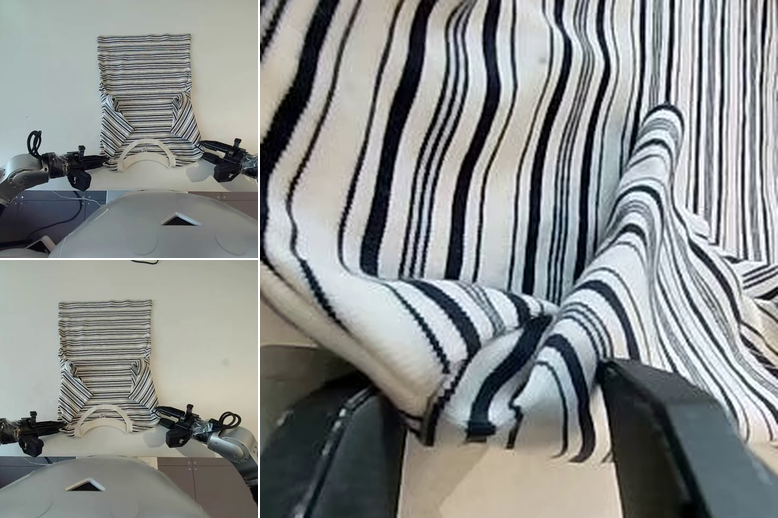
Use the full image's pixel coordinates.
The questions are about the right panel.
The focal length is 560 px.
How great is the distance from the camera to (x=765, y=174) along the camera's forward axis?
240mm

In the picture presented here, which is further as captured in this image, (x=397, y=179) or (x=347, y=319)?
(x=397, y=179)

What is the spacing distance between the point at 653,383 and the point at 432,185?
54 mm

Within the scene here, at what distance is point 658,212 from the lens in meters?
0.136

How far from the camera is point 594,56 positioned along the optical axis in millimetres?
146

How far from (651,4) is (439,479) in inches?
5.83

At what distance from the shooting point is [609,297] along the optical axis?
4.43 inches

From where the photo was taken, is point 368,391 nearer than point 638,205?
Yes

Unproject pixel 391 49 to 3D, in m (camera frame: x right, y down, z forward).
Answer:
(-0.021, -0.035, 0.101)

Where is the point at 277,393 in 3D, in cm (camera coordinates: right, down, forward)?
(-3.6, 2.0, 8.1)

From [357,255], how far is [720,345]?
115 mm

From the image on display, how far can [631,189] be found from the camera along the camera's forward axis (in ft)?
0.447

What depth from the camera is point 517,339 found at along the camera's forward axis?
9.5 cm

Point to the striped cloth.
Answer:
(627, 87)

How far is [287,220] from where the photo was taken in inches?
3.24

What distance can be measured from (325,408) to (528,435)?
1.28 inches

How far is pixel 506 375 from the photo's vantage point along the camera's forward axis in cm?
8.9

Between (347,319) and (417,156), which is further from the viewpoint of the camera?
(417,156)
